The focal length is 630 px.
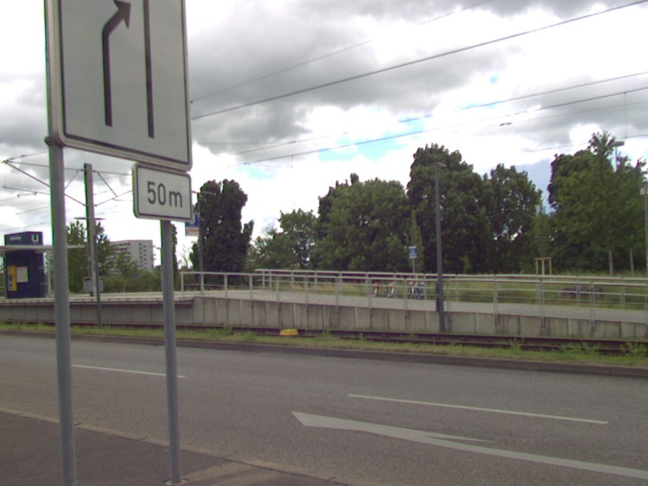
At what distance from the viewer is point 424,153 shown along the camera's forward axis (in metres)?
46.6

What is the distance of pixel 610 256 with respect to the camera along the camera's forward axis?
128 ft

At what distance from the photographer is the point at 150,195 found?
3.98m

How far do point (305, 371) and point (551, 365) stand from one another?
382 cm

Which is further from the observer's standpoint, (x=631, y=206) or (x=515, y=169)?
(x=515, y=169)

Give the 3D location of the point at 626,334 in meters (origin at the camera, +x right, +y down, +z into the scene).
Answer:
(7.22, 2.15, 15.63)

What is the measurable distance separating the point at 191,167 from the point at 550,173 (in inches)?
1777

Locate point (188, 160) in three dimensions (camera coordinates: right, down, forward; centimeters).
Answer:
(-94, -55, 435)

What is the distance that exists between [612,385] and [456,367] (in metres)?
2.52

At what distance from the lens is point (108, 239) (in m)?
52.7

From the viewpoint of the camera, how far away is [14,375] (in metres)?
10.4

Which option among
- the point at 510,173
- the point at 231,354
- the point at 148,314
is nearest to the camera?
the point at 231,354

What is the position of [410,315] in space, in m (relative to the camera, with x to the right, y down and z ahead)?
(2.53, 2.08, 18.82)

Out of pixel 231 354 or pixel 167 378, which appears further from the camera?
pixel 231 354

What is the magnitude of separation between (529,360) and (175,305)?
15862 millimetres

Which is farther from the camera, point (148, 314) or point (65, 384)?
point (148, 314)

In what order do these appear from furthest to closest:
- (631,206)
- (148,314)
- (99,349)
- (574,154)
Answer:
(574,154), (631,206), (148,314), (99,349)

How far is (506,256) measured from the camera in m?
48.4

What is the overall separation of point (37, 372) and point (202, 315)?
42.1ft

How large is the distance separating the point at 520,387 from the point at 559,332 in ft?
28.2

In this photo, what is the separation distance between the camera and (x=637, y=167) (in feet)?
101

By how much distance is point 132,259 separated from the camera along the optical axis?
51.0m

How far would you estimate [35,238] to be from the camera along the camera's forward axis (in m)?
33.7
